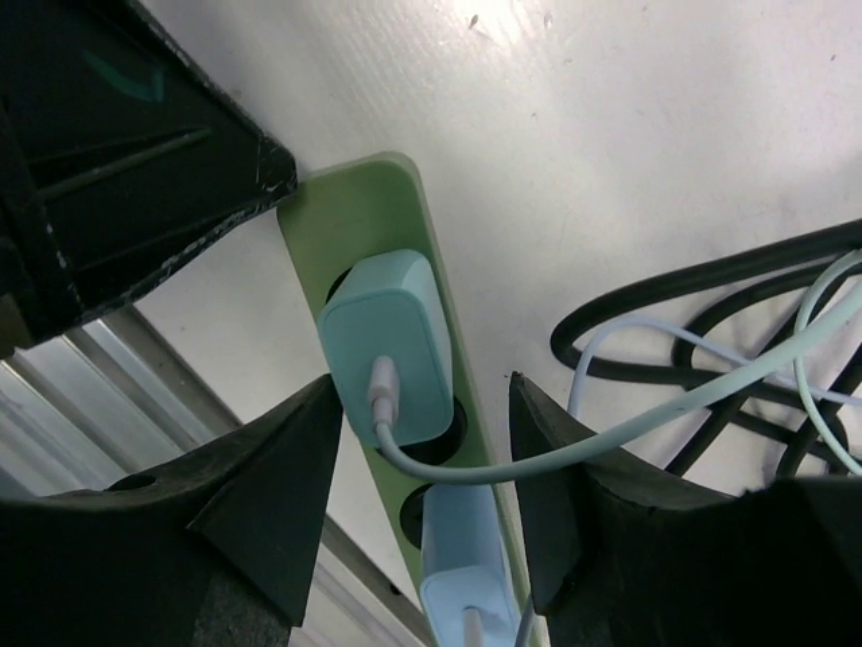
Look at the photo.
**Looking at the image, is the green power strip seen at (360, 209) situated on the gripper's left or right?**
Left!

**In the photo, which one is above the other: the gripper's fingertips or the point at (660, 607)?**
The gripper's fingertips.

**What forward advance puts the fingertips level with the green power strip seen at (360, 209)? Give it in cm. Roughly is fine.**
About 5 cm.

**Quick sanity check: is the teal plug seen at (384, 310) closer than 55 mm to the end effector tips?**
Yes.

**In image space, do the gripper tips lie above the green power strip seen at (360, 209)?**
No.

